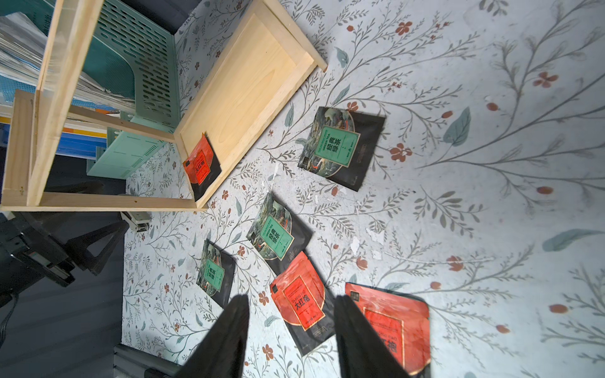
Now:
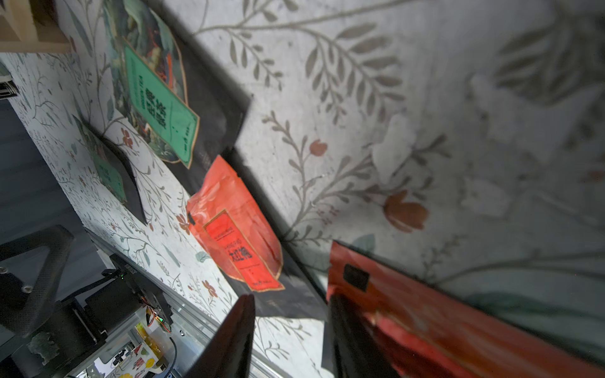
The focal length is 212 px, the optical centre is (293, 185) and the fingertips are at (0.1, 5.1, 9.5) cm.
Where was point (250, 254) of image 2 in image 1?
[309, 298]
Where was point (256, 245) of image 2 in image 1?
[313, 292]
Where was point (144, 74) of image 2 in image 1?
[274, 224]
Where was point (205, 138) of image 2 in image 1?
[294, 245]
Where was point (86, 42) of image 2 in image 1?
[239, 211]
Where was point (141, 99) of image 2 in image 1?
[267, 232]
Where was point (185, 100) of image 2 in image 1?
[289, 232]
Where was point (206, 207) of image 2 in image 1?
[288, 277]
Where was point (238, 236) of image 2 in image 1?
[304, 289]
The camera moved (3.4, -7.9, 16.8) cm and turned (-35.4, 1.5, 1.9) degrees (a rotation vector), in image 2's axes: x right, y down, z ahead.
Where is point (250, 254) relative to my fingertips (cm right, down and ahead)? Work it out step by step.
Match in image 1: (309, 298)
Lens distortion: small, but non-square pixels can throw off triangulation
Estimated depth ≈ 11.3 cm
Right of the camera ≈ -2.3 cm
Down from the camera ≈ 3.4 cm
From the fingertips = (right, down, depth) - fingertips = (-2.3, 3.4, 11.3) - (0.1, 5.1, 9.5) = (-2.4, -1.7, 1.8) cm
Would closing now pinch that exact spot? no
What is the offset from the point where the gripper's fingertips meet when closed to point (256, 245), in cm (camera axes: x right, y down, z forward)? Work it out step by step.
Match in image 1: (313, 292)
Lens distortion: small, but non-square pixels can throw off triangulation
Estimated depth ≈ 10.6 cm
Right of the camera ≈ -1.9 cm
Down from the camera ≈ 2.8 cm
From the fingertips = (right, down, depth) - fingertips = (-1.9, 2.8, 10.6) - (0.1, 5.1, 9.5) = (-2.0, -2.3, 1.1) cm
Would closing now pinch that exact spot? no
